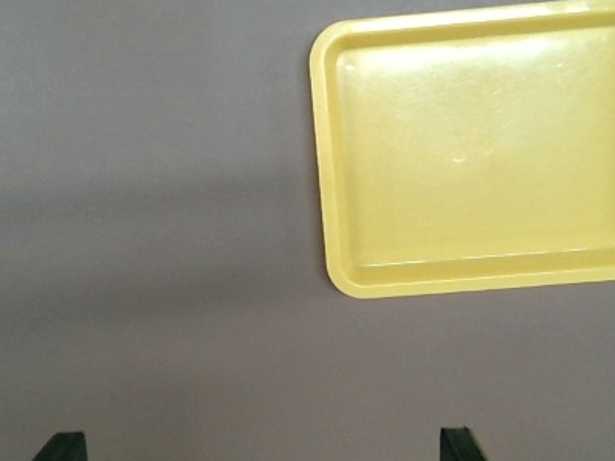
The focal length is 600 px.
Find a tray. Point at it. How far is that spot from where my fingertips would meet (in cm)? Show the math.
Where the fingertips would meet: pixel (264, 440), depth: about 16.4 cm
Tray: pixel (498, 141), depth: about 58.0 cm
Forward = object depth - fingertip depth = 58.0 - 16.4 = 41.6 cm
Right of the fingertips: about 19.8 cm
Down from the fingertips: about -13.8 cm
Total distance = sqrt(forward^2 + right^2 + down^2) = sqrt(41.6^2 + 19.8^2 + (-13.8)^2) = 48.1 cm
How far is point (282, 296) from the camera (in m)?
0.622
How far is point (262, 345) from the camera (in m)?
0.634
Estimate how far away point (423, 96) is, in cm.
57.4
